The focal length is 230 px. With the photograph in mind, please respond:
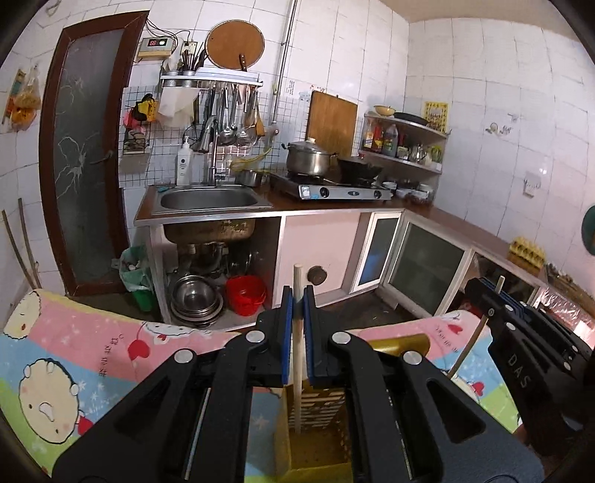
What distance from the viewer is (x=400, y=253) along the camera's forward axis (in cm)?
152.0

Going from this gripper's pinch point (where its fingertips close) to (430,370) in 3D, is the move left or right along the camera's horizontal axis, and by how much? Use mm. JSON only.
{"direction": "right", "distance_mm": 43}

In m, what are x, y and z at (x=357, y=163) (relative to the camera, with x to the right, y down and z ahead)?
(0.368, -0.445, 1.319)

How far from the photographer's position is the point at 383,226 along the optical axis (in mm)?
1401

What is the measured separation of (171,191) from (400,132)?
175.5 centimetres

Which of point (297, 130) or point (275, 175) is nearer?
point (275, 175)

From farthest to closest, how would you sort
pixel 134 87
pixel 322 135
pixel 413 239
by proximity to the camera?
pixel 322 135
pixel 413 239
pixel 134 87

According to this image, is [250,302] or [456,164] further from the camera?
[456,164]

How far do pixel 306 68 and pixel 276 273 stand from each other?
1361 millimetres

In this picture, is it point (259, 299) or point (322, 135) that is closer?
point (259, 299)

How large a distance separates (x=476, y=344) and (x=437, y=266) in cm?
108.3

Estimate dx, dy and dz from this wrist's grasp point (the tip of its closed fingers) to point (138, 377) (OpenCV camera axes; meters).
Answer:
(-0.212, 0.154, 0.078)

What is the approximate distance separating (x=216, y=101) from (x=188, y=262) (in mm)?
967

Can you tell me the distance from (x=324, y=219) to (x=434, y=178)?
1.239 meters

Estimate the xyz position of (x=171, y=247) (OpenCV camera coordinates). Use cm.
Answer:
(-81.3, 7.0, 132.4)

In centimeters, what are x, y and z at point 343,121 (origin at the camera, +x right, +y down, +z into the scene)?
(35.0, -88.1, 157.5)

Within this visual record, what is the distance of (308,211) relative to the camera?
3.372 ft

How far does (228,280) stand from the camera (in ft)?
3.956

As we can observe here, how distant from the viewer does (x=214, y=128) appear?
1.069 m

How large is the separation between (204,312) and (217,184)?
72.3cm

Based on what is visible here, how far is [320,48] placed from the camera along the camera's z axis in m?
1.237

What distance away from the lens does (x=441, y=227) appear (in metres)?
1.200

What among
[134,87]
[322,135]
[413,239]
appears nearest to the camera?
[134,87]

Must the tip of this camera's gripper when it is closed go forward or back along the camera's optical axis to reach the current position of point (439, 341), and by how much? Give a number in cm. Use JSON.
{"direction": "forward", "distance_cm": 21.2}

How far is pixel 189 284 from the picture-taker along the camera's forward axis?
3.578ft

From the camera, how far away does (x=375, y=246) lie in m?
1.452

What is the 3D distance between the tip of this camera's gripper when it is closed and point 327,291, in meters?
1.411
